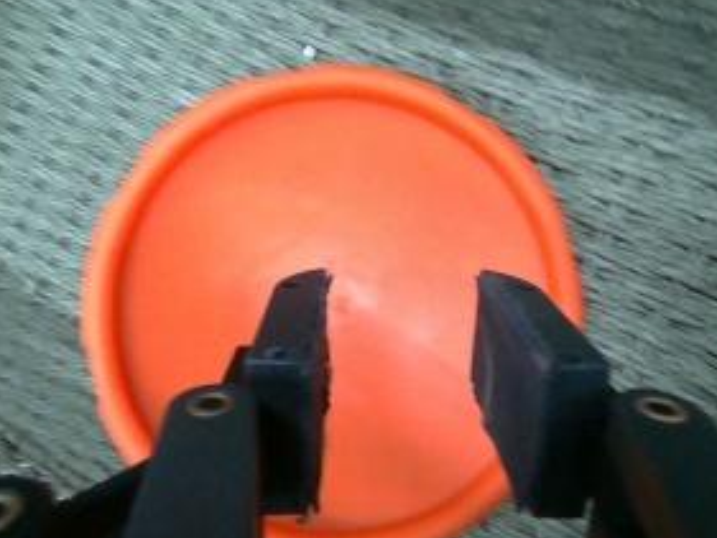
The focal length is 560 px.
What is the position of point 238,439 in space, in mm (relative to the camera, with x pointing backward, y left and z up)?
(-62, 14, -19)

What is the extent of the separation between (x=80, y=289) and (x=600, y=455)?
0.738 feet

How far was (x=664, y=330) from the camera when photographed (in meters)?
0.175

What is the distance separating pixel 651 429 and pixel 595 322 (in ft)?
0.405

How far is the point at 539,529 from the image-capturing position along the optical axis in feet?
0.576

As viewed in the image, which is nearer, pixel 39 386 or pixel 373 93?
pixel 373 93

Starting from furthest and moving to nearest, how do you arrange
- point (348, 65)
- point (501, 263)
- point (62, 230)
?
1. point (62, 230)
2. point (348, 65)
3. point (501, 263)

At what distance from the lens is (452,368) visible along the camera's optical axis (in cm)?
17.6

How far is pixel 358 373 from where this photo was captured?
0.184 meters

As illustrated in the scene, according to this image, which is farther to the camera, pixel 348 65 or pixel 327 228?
pixel 348 65

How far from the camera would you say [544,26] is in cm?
19.7

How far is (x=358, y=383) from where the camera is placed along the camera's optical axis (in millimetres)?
183

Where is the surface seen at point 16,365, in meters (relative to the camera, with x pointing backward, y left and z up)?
(-0.240, 0.151, -0.043)

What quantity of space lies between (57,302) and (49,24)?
13.5cm

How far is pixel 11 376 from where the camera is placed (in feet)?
0.788

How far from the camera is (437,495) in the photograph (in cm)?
16.7

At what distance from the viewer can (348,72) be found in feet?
0.602

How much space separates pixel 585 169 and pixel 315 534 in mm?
147

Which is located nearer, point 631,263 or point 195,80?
point 631,263

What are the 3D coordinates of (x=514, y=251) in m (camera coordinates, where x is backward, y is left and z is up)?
(-0.175, -0.049, 0.006)

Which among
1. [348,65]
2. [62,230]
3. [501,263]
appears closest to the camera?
[501,263]

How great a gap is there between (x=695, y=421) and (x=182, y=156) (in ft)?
0.572

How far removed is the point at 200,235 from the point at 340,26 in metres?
0.099
